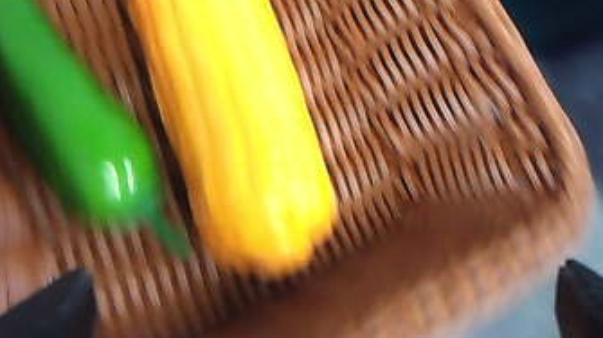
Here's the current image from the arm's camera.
1. Where, right or left, would the basket at pixel (461,92) be in a top-bottom flipped copy of the picture?
right
2. Which way does the basket at pixel (461,92) travel if it's shoved outward, away from the photo's middle, left or right?
right
